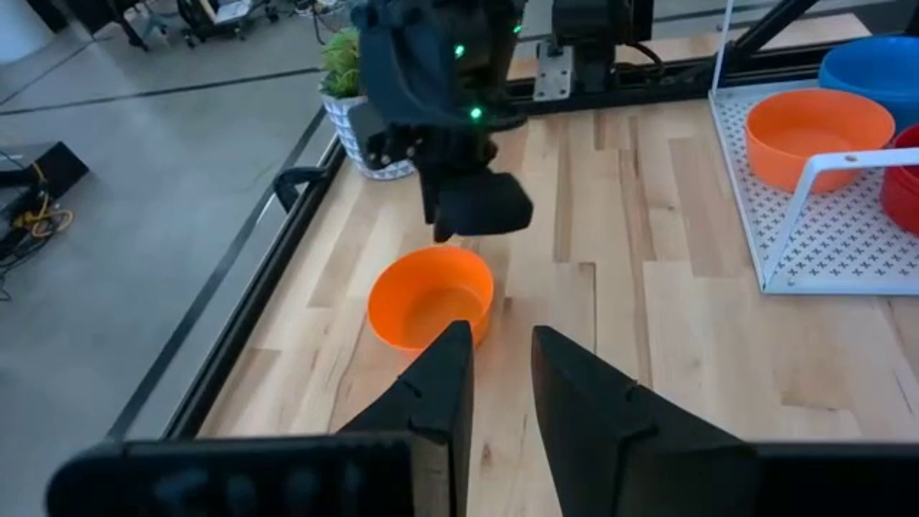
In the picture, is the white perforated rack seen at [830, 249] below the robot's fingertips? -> no
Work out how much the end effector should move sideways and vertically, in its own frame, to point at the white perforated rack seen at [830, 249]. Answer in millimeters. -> 317 millimeters right, 73 millimeters down
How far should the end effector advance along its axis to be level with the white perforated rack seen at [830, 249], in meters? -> 0.295 meters
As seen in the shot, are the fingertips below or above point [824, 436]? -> above
